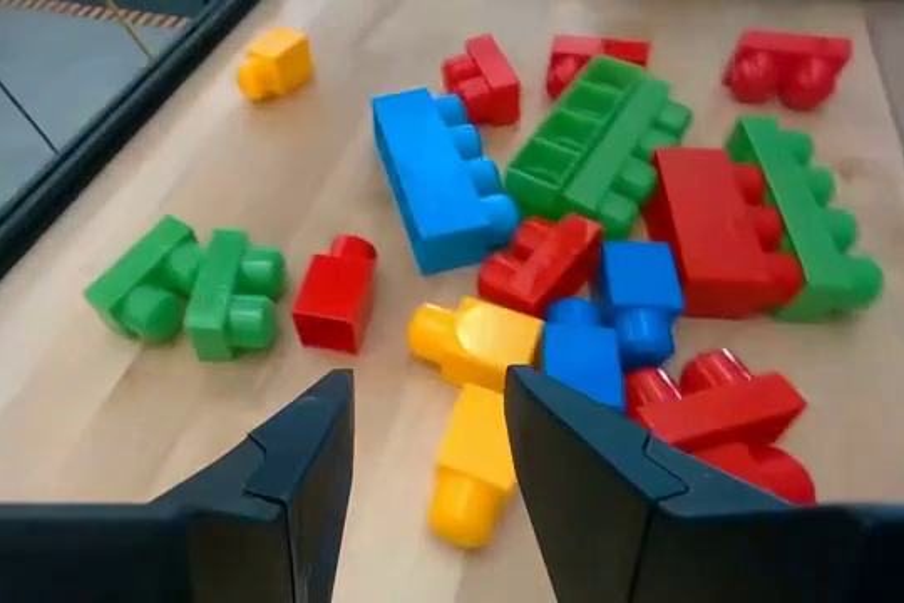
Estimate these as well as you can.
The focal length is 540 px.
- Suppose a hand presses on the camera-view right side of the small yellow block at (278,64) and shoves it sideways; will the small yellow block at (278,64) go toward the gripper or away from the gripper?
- away from the gripper
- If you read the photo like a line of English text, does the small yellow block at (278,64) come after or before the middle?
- before
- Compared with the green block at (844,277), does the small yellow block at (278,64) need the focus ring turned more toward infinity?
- yes
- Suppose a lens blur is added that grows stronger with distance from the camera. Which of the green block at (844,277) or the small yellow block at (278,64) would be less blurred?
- the green block
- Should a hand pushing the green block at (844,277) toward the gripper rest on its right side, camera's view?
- yes
